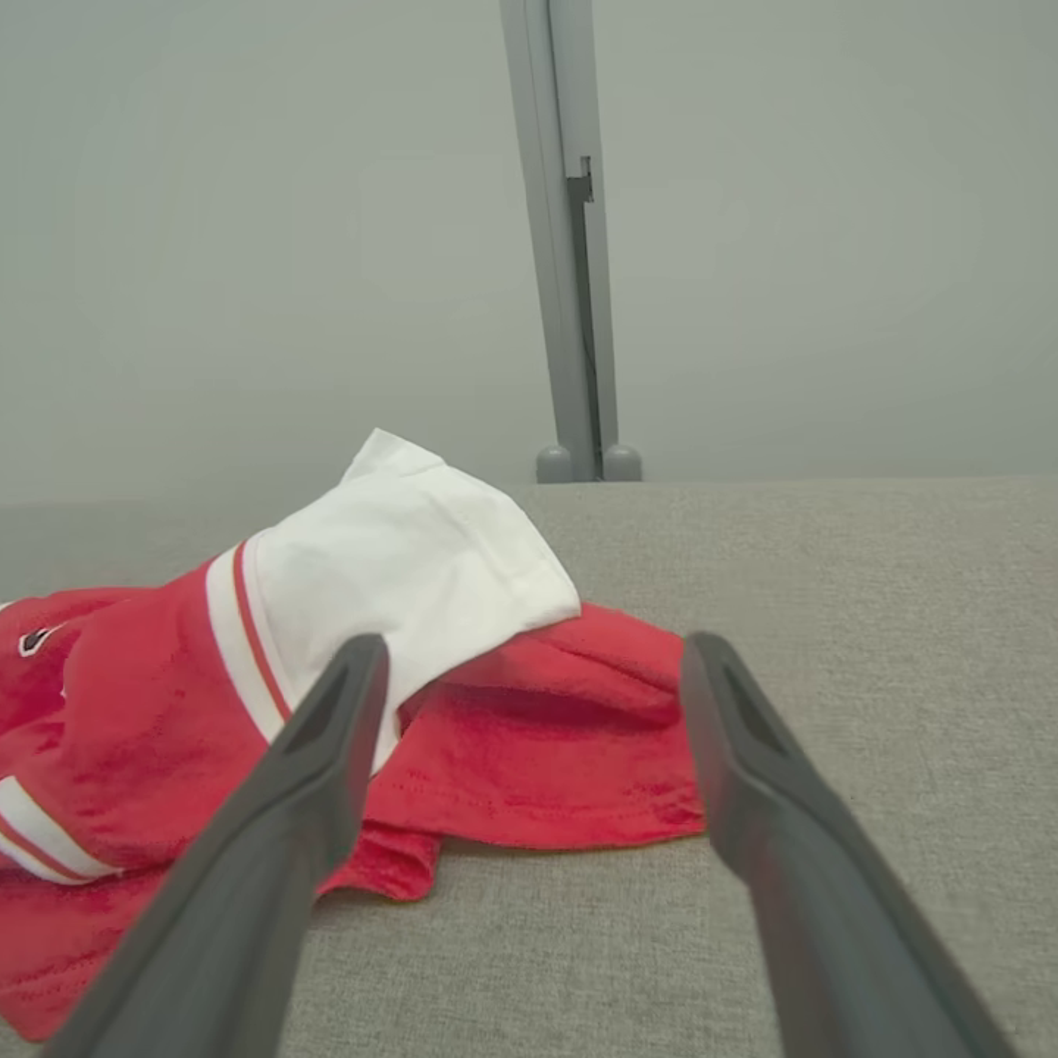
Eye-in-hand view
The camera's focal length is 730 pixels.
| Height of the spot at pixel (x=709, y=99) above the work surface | 17.5 centimeters |
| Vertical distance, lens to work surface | 20.1 centimeters |
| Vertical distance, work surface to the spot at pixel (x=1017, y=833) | 0.0 centimeters |
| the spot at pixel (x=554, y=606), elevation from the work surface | 5.9 centimeters |
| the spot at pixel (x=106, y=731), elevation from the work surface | 5.6 centimeters |
